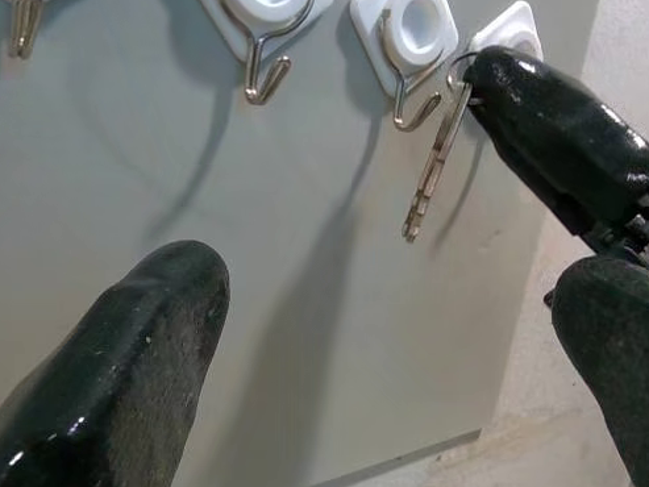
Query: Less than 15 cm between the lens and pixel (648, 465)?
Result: yes
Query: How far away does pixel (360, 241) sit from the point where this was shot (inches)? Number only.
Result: 8.7
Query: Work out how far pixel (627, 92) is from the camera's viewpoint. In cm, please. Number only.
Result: 31.1
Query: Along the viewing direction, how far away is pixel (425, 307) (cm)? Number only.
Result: 25.5
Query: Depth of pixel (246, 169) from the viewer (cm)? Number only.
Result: 18.4
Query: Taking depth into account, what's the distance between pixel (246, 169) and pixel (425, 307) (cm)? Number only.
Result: 11.7
